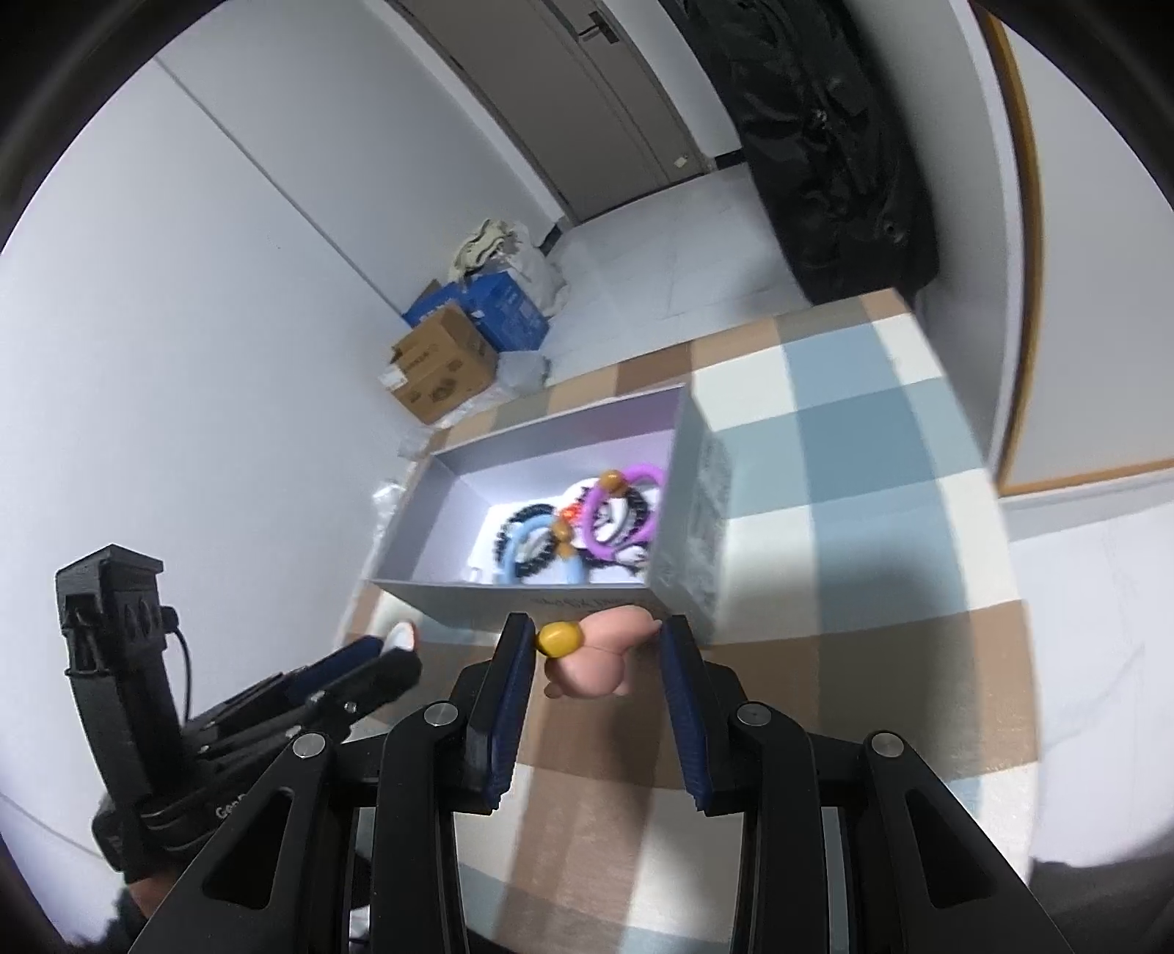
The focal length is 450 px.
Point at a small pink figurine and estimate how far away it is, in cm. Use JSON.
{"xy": [585, 667], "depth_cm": 10.9}
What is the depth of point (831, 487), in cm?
19.1
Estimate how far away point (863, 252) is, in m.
0.315
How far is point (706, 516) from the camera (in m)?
0.189
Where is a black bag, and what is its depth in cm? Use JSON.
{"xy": [833, 166], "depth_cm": 26.6}
